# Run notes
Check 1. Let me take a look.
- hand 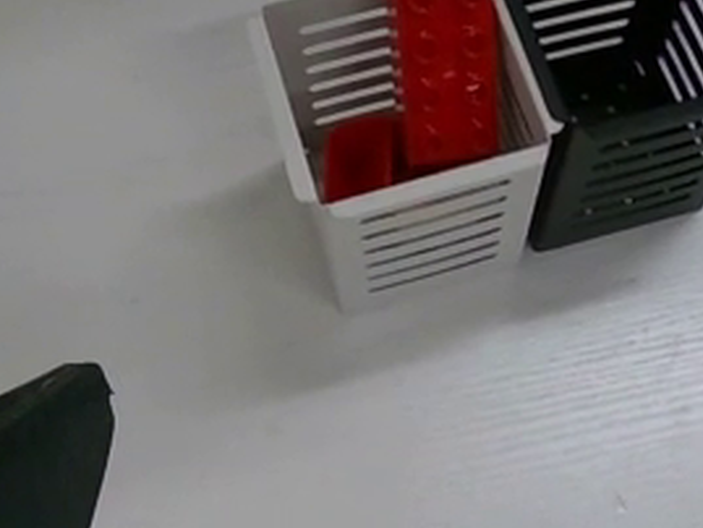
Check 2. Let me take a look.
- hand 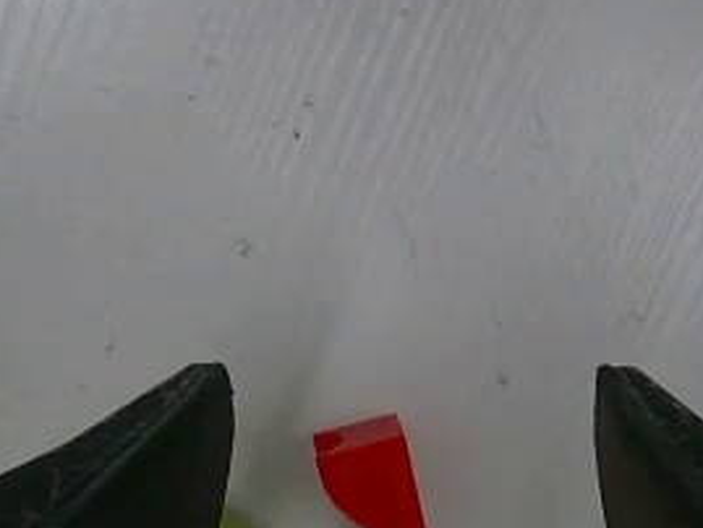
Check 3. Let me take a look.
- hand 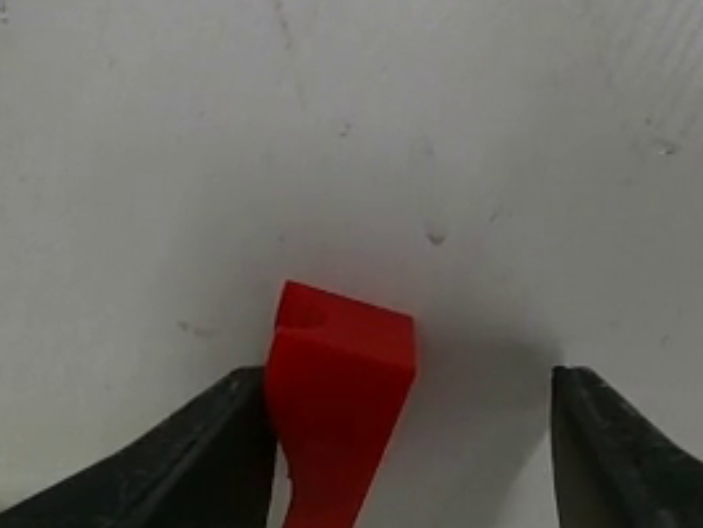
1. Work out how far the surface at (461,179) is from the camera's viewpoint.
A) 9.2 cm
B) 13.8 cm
B
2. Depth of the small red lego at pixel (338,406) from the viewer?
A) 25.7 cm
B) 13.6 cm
B
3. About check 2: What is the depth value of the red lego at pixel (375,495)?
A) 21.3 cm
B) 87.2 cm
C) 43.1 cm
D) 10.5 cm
A
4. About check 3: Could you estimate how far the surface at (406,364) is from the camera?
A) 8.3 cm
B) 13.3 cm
B
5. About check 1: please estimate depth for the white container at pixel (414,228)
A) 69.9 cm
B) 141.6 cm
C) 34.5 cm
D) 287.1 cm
C
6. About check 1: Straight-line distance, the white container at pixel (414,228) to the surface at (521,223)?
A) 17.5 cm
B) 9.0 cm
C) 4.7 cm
C
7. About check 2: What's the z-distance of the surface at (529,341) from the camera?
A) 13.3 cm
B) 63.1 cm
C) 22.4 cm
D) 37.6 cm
C
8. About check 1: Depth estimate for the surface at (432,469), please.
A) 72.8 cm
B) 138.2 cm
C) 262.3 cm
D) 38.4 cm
D
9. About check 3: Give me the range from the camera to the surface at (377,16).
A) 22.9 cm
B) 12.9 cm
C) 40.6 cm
B
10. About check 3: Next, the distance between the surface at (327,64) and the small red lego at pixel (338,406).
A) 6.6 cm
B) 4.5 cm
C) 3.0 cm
B
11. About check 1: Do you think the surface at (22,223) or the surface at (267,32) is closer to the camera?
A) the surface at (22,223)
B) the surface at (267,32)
B
